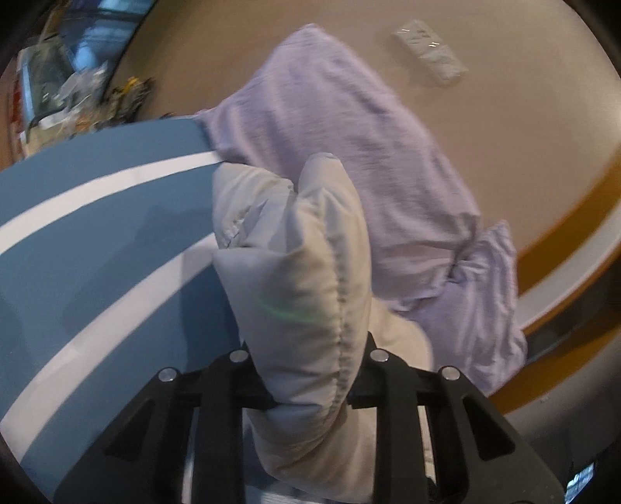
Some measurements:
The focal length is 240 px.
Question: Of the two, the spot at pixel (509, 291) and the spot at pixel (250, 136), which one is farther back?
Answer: the spot at pixel (509, 291)

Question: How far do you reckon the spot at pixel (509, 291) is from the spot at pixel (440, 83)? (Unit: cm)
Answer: 55 centimetres

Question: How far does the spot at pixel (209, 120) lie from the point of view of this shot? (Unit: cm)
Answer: 37 centimetres

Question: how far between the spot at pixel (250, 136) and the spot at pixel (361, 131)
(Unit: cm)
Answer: 19 centimetres

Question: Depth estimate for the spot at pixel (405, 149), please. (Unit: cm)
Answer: 37 centimetres

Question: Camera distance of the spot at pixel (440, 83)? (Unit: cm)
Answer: 39 centimetres

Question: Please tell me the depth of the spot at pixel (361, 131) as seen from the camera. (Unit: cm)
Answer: 36 centimetres

